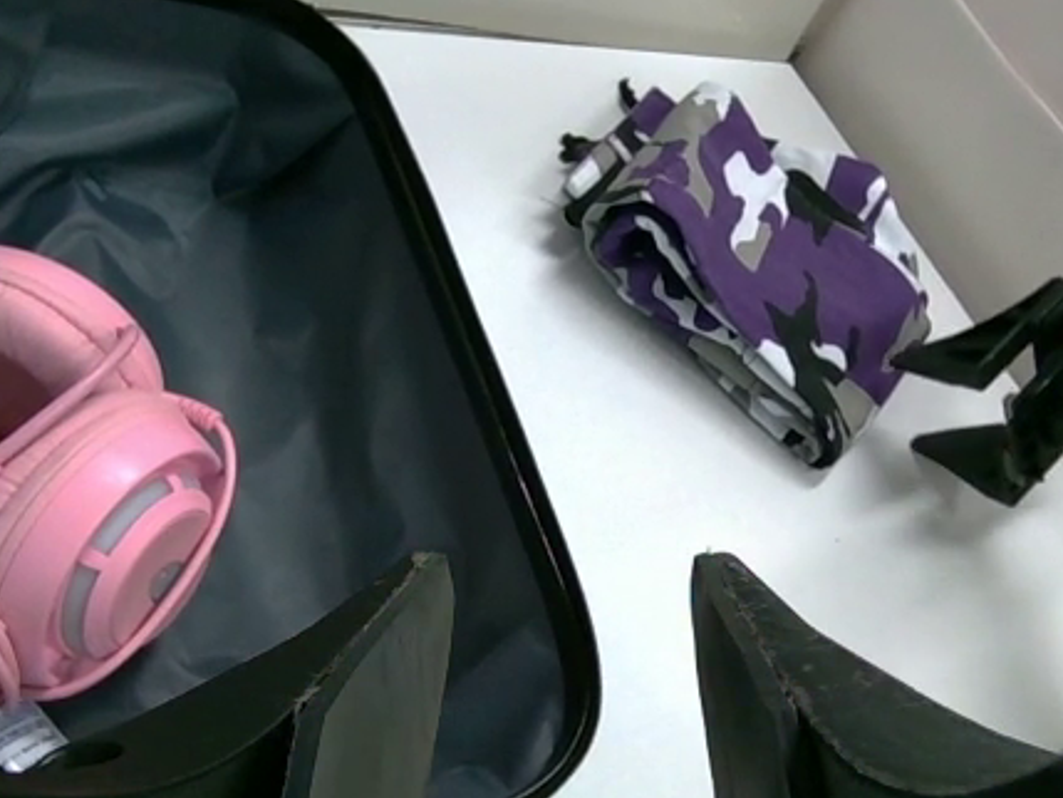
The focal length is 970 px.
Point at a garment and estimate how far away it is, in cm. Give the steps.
Position in the image: (764, 251)
Edge pixels: (625, 118), (890, 364)
Size in pixels = sqrt((890 - 625)**2 + (364 - 118)**2) = 362 px
Physical size ~ 26.3 cm
Depth = focal length * physical size / size in pixels = 970 * 26.3 / 362 = 70.5 cm
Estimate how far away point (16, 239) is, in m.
0.433
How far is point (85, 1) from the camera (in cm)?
44.1
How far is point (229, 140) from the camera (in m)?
0.504
